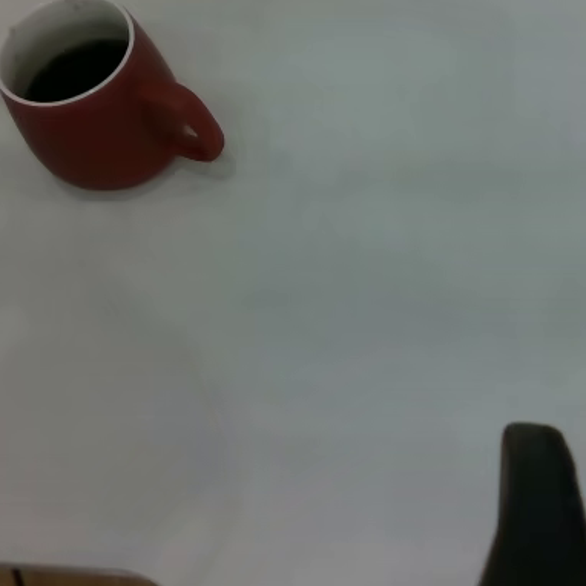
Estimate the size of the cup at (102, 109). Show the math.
Real size ~ 11.4 cm
Endpoints: (27, 17), (157, 176)
Apparent size = sqrt((157 - 27)**2 + (176 - 17)**2) = 205 px
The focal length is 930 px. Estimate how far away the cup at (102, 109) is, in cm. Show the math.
Depth = focal length * real size / apparent size = 930 * 11.4 / 205 = 51.7 cm
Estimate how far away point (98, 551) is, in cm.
46.3
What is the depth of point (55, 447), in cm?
49.3
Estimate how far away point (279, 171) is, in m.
0.565
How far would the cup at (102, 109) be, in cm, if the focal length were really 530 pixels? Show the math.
Depth = focal length * real size / apparent size = 530 * 11.4 / 205 = 29.5 cm
